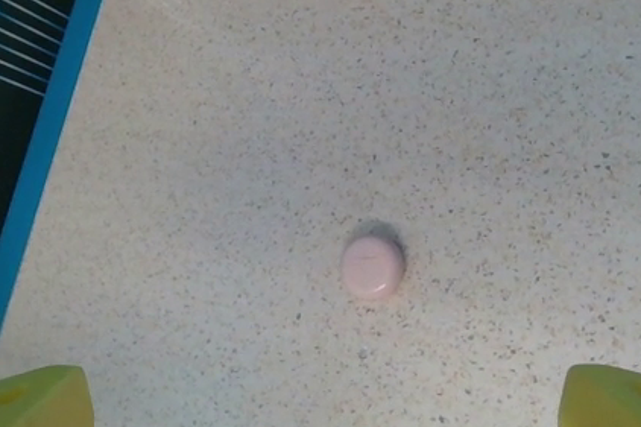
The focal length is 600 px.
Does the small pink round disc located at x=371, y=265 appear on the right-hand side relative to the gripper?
Yep

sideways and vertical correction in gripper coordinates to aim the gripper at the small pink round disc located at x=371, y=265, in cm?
right by 3.8, then down by 18.1

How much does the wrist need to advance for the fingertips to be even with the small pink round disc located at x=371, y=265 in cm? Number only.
29.3

